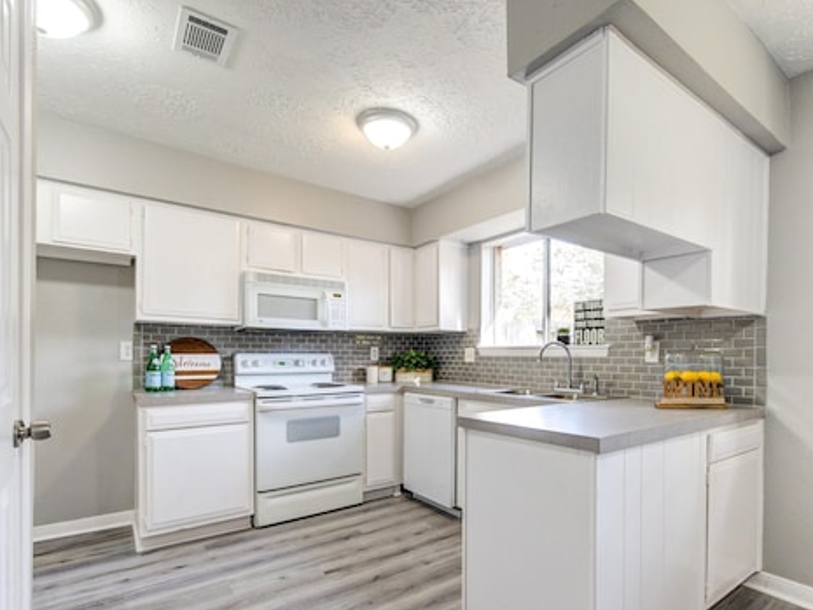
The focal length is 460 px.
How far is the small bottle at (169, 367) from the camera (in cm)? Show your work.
Edge pixels: (168, 344), (168, 390)
Real size: about 30.0 cm
Size in pixels = 390 - 344 = 46 px
Depth = focal length * real size / size in pixels = 460 * 30.0 / 46 = 300.0 cm
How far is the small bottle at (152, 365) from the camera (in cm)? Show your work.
Edge pixels: (152, 344), (152, 392)
Real size: about 30.4 cm
Size in pixels = 392 - 344 = 48 px
Depth = focal length * real size / size in pixels = 460 * 30.4 / 48 = 291.3 cm
